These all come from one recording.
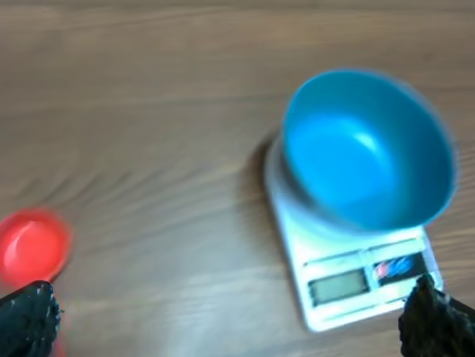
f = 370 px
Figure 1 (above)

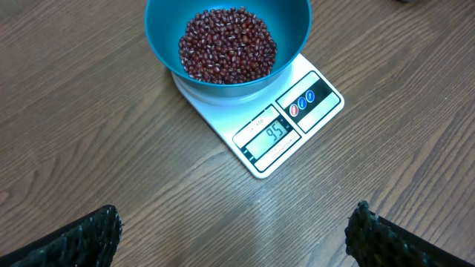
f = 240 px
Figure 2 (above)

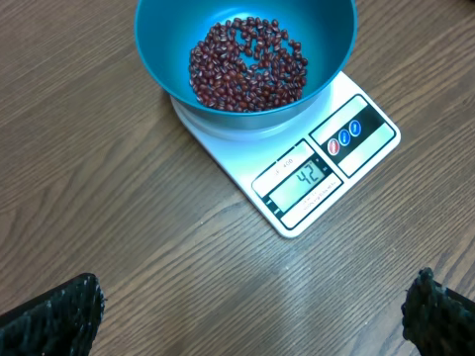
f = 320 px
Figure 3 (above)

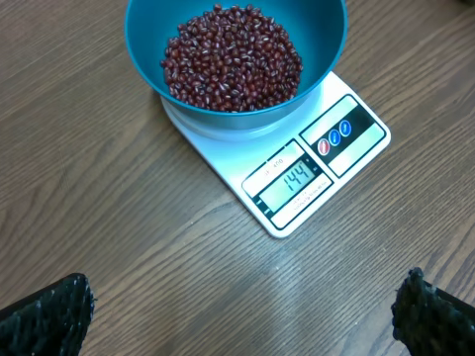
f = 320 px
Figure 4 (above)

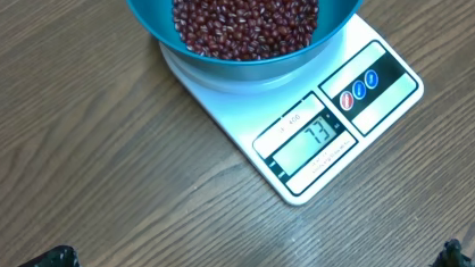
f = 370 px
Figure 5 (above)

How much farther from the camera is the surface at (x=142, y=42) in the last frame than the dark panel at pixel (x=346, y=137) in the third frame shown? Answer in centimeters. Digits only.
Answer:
5.0
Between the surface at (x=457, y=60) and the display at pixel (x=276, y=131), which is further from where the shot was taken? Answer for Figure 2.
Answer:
surface at (x=457, y=60)
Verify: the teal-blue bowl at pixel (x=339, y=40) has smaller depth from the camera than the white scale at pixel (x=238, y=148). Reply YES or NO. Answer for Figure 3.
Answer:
YES
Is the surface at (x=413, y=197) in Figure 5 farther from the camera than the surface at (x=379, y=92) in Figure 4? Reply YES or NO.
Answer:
NO
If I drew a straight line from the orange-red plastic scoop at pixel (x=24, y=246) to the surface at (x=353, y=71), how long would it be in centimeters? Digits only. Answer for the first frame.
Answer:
34.6
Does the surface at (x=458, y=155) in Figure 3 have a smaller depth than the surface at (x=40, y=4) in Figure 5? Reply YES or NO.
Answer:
YES
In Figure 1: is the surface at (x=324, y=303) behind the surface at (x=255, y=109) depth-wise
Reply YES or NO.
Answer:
NO
